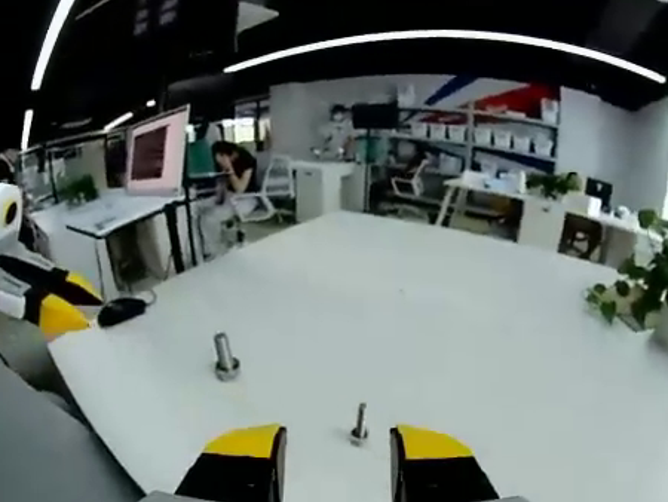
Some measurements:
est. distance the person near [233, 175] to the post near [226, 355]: 2.383 metres
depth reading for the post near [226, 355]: 0.373 metres
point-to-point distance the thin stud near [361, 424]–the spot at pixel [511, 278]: 0.618 metres
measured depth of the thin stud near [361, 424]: 0.289 metres
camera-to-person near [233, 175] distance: 2.514 metres
